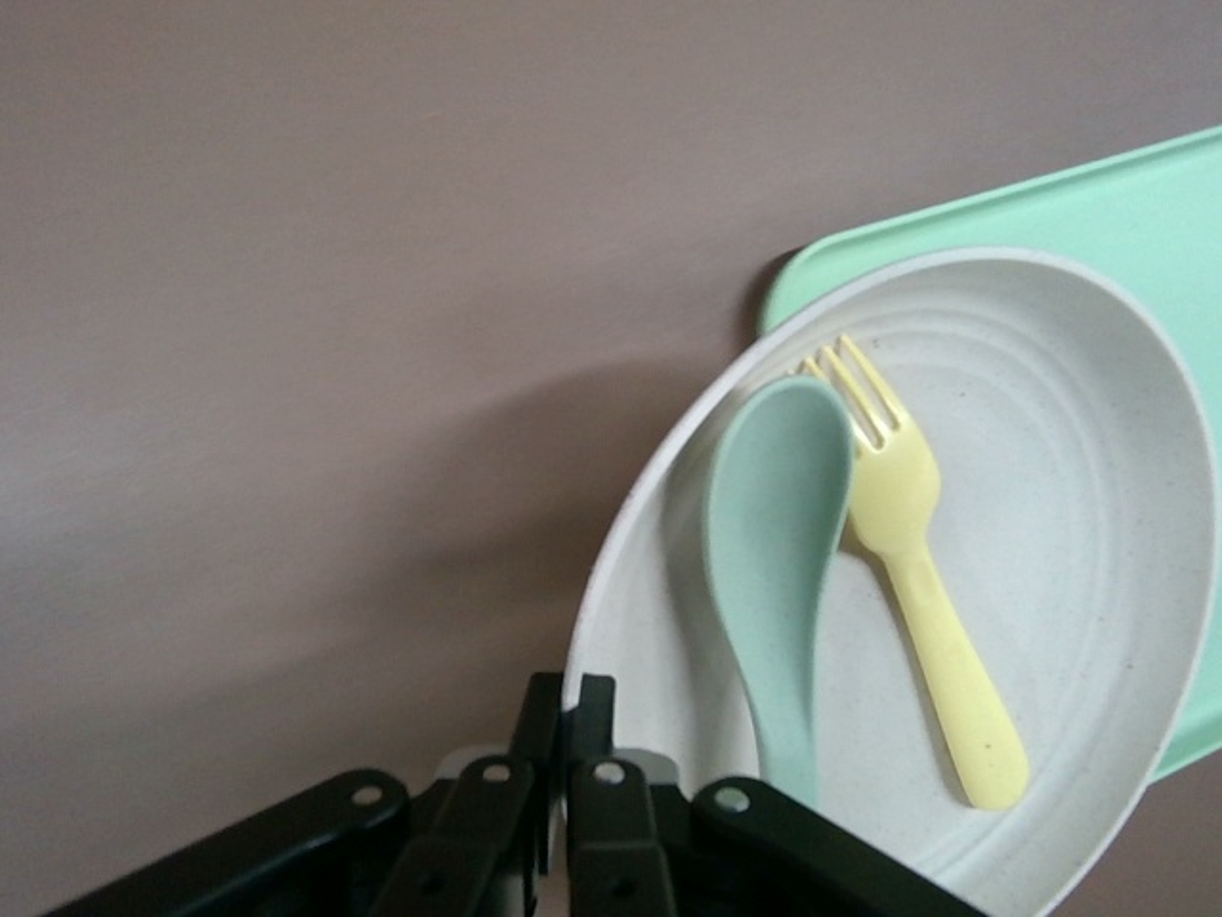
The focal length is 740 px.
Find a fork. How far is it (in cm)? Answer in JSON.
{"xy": [898, 482], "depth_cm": 18.5}
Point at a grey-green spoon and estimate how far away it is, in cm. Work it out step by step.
Location: (783, 457)
Endpoints: (752, 716), (791, 376)
Span in pixels = √((791 - 752)² + (716 - 376)²) = 342 px
Physical span ≈ 8.0 cm
Distance = focal length × physical span / span in pixels = 740 × 8.0 / 342 = 17.3 cm
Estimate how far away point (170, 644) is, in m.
0.23
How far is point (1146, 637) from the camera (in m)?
0.21
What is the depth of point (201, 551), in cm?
22.6
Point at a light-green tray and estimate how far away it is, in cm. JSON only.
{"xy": [1135, 214], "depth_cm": 30.0}
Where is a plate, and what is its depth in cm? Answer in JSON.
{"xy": [1054, 402], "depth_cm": 19.3}
